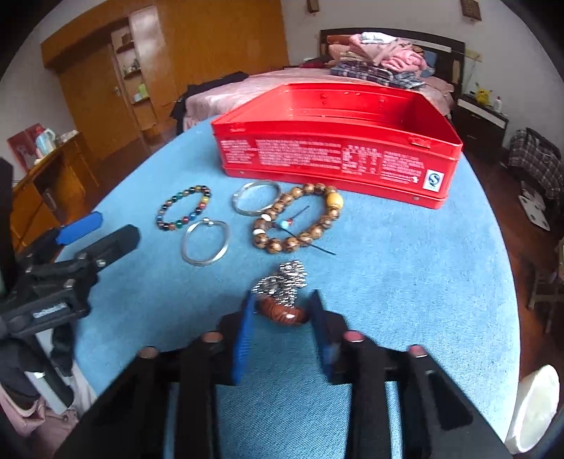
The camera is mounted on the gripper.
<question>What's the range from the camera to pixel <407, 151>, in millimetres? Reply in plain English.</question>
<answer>From the lens, pixel <407, 151> is about 141 mm away.</answer>
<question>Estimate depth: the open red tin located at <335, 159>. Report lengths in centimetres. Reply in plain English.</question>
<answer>Seen from the camera, the open red tin located at <335, 159> lies at a depth of 17.6 cm.</answer>
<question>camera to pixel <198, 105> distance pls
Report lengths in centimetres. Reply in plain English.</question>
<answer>The range from the camera to pixel <198, 105> is 115.2 cm.</answer>
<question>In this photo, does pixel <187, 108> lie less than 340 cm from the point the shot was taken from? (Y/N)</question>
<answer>Y</answer>
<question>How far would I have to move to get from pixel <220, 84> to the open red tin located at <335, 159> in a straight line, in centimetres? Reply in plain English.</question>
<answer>Measured point to point, pixel <220, 84> and the open red tin located at <335, 159> are 186.7 cm apart.</answer>
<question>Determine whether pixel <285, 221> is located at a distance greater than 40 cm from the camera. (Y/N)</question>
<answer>N</answer>
